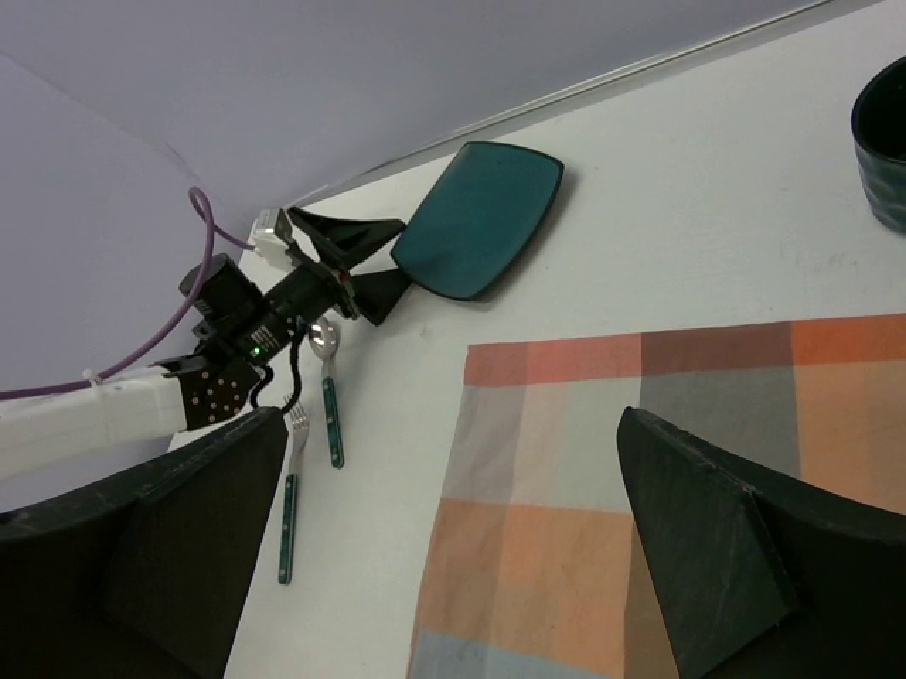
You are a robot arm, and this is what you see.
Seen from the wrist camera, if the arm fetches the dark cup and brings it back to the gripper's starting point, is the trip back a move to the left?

yes

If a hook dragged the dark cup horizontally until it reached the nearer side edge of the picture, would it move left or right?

right

